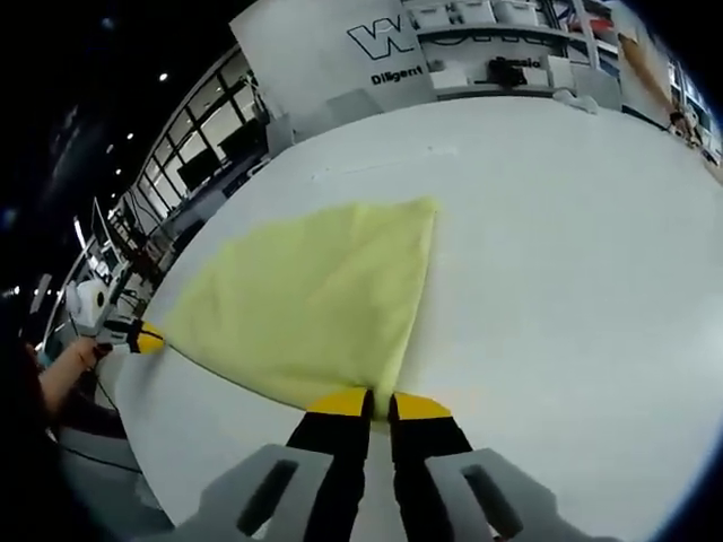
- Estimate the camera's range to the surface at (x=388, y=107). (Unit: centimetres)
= 195.0
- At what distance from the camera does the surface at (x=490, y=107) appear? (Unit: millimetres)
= 476
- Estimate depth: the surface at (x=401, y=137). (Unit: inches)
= 17.4
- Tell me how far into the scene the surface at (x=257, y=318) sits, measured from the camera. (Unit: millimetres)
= 197
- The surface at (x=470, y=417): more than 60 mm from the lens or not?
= Yep.
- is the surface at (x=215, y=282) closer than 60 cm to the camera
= Yep.
